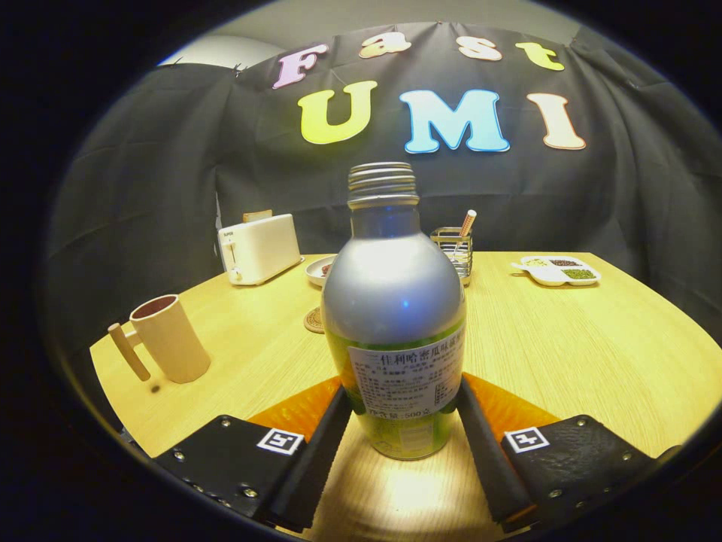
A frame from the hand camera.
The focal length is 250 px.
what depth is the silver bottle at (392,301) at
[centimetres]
~8.4 centimetres
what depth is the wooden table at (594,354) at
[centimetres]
~14.5 centimetres
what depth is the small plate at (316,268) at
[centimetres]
~56.7 centimetres
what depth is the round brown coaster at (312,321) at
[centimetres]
~34.4 centimetres
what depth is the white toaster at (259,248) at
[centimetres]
~56.6 centimetres
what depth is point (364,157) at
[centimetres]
~71.8 centimetres
